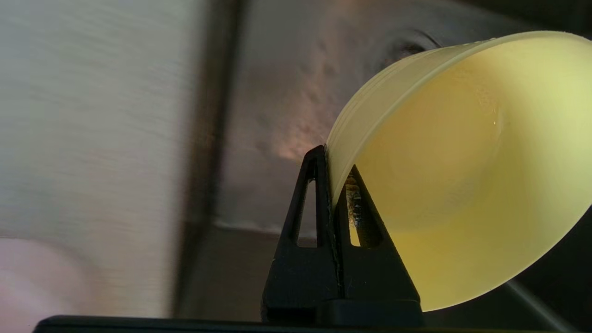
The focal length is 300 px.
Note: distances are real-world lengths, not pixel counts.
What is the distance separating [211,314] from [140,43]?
0.832ft

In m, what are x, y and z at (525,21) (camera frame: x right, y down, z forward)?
(0.301, -0.197, 0.391)

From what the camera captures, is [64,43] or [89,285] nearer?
[64,43]

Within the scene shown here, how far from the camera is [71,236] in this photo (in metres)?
0.190

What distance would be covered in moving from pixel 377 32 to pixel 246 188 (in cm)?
27.1

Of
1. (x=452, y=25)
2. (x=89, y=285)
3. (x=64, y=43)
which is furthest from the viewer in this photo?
(x=452, y=25)

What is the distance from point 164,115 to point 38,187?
8.7 centimetres

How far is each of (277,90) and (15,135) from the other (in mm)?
271

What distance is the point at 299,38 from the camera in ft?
1.204

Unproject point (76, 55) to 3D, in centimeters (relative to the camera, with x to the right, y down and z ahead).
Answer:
(-11.7, -6.1, 15.8)

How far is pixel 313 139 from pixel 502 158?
0.897 ft

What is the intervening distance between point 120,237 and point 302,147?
27.1 centimetres

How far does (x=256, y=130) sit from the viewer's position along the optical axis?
0.402 meters

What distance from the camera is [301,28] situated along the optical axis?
36.3 centimetres

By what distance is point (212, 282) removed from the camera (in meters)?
0.342

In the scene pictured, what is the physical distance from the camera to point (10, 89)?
0.159 metres

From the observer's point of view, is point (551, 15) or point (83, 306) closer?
point (83, 306)

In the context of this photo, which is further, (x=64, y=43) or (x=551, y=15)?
(x=551, y=15)

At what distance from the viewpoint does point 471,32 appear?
15.50 inches

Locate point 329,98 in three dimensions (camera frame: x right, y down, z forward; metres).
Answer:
(0.044, -0.097, 0.403)

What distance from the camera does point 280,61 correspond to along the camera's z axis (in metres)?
0.374

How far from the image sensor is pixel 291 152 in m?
0.424

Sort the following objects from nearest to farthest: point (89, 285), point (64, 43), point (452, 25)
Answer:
1. point (64, 43)
2. point (89, 285)
3. point (452, 25)
